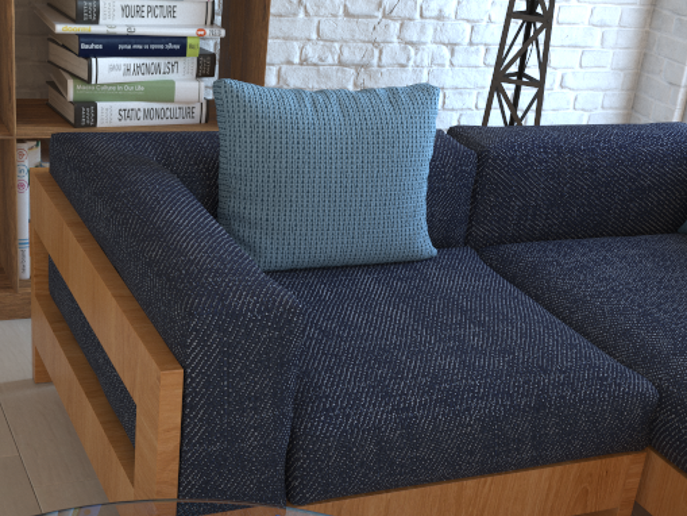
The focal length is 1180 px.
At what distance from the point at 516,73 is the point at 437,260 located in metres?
1.16

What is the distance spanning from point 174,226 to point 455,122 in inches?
80.9

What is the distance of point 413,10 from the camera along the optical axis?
12.5ft

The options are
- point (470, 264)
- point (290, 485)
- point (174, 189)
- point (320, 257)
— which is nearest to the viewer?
point (290, 485)

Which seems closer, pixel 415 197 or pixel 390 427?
pixel 390 427

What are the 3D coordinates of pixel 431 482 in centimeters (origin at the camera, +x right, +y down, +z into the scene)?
(16, 42, 217)

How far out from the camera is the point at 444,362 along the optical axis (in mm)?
2239

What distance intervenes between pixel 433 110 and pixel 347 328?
0.61 metres

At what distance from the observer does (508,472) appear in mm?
2233

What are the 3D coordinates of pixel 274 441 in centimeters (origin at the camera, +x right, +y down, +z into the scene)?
(-11, 31, 195)

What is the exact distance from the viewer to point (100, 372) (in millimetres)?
2264

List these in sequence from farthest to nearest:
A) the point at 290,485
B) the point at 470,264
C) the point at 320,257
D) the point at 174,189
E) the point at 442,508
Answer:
the point at 470,264, the point at 320,257, the point at 174,189, the point at 442,508, the point at 290,485

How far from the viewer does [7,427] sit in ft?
8.70

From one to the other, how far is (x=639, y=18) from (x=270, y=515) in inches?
117

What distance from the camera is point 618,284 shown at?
8.95 feet

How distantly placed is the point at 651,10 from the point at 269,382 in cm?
279

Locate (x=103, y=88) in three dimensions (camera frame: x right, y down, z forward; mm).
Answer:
(-623, -434, 3124)

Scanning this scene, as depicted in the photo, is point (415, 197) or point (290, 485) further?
point (415, 197)

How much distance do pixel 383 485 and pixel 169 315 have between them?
0.52 meters

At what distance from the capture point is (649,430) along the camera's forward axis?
7.65 feet

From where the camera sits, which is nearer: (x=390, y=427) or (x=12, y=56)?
(x=390, y=427)

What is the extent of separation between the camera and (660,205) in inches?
124

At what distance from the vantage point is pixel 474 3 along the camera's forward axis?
3886 millimetres
